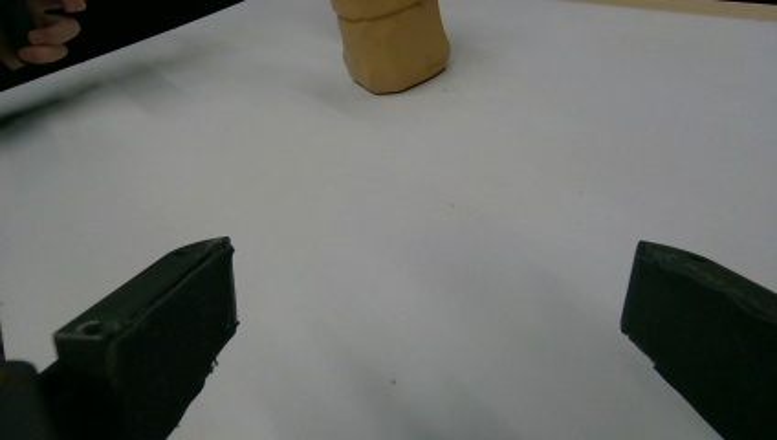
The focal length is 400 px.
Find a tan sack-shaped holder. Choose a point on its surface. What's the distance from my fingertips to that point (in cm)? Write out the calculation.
Where the fingertips would meet: pixel (419, 243), depth: about 11.2 cm
Tan sack-shaped holder: pixel (394, 41), depth: about 28.3 cm
Ahead = object depth - fingertip depth = 28.3 - 11.2 = 17.1 cm
Right of the fingertips: about -0.4 cm
Down from the fingertips: about -13.4 cm
Distance = sqrt(ahead^2 + right^2 + down^2) = sqrt(17.1^2 + (-0.4)^2 + (-13.4)^2) = 21.7 cm
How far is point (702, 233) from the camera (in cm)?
16.8
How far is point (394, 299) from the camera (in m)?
0.176
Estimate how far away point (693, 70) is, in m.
0.254
